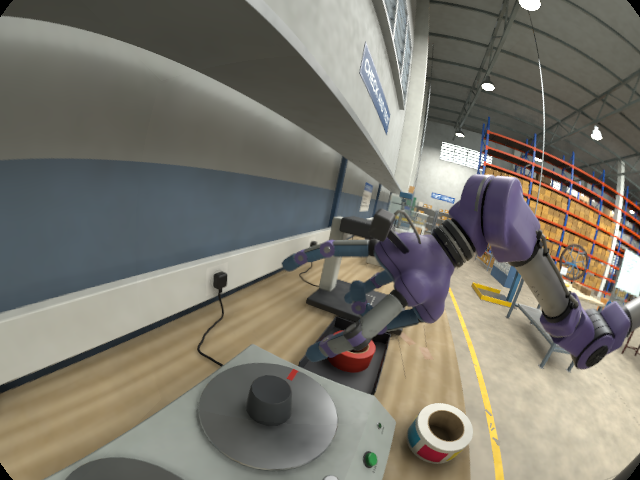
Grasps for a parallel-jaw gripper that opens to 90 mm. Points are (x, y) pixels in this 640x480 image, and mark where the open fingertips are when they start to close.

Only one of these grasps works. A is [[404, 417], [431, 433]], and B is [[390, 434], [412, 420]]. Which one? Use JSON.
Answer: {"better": "A", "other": "finger_hits_object"}

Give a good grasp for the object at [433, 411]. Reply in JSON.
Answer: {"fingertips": [[414, 411], [432, 427]]}

